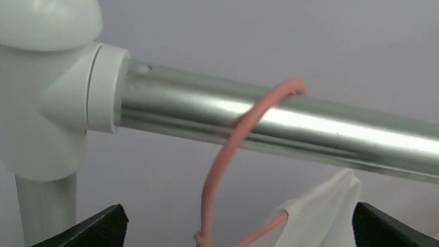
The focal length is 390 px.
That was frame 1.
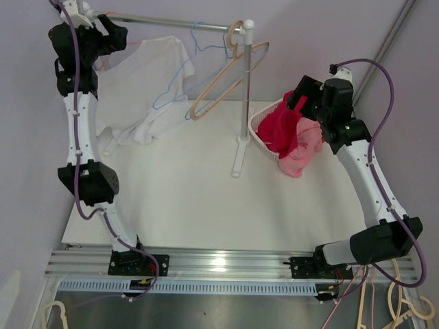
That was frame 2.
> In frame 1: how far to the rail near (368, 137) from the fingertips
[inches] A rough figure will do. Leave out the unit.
2
